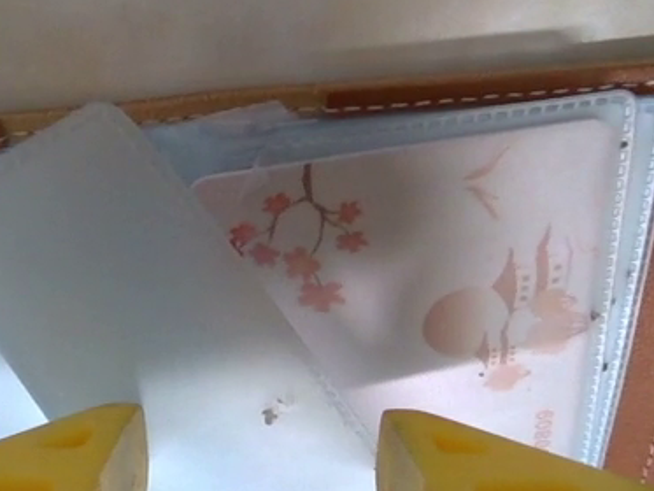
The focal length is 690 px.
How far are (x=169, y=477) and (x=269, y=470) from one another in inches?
0.61

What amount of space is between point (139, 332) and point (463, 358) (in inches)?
2.03

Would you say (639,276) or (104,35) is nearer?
(104,35)

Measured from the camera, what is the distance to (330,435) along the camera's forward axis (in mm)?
109

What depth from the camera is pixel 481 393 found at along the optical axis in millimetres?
118

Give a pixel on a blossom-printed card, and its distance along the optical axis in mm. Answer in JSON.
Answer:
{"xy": [444, 270], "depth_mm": 105}

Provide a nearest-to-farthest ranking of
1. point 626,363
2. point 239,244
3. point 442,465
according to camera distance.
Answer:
1. point 442,465
2. point 239,244
3. point 626,363

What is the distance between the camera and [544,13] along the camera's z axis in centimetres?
9.0

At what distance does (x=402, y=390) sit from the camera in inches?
4.57

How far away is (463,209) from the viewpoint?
0.100m

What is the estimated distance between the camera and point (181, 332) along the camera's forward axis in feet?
0.314

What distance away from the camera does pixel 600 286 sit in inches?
4.31

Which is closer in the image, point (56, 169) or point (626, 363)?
point (56, 169)

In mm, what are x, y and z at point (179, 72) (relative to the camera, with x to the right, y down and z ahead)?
(-20, -23, 89)

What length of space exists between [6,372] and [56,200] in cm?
3.4

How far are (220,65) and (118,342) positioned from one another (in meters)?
0.041

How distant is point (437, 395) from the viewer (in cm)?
11.8

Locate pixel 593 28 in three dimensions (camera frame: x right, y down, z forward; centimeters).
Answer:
(3.5, -2.9, 9.2)
